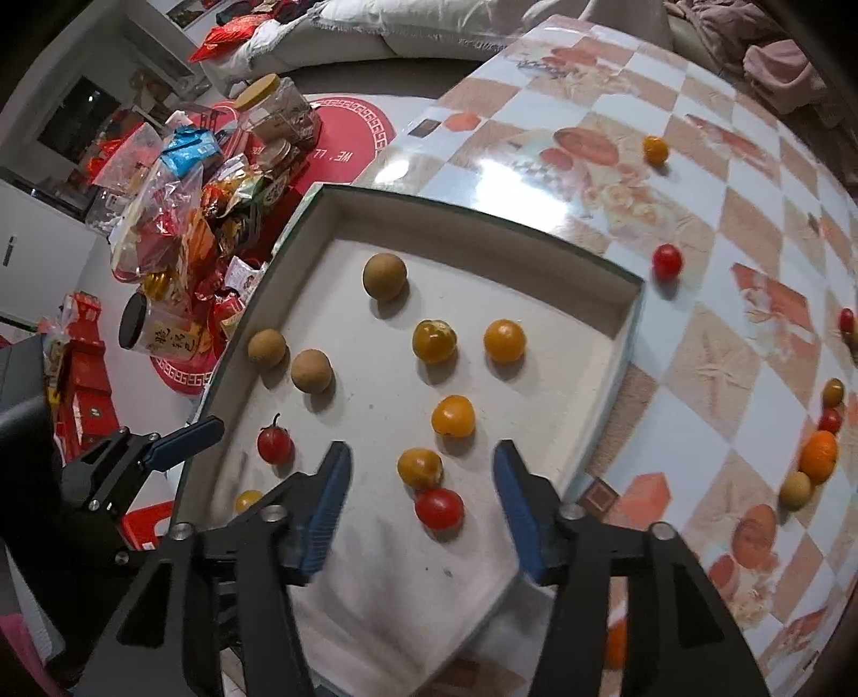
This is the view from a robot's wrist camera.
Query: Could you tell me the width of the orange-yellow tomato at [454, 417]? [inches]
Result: 0.8in.
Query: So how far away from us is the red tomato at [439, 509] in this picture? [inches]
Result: 5.7in.
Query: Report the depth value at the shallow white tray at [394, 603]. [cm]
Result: 15.7cm.
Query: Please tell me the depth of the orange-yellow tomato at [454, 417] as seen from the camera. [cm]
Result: 15.4cm.
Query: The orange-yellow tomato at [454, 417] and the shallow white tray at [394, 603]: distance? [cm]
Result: 11.9cm.
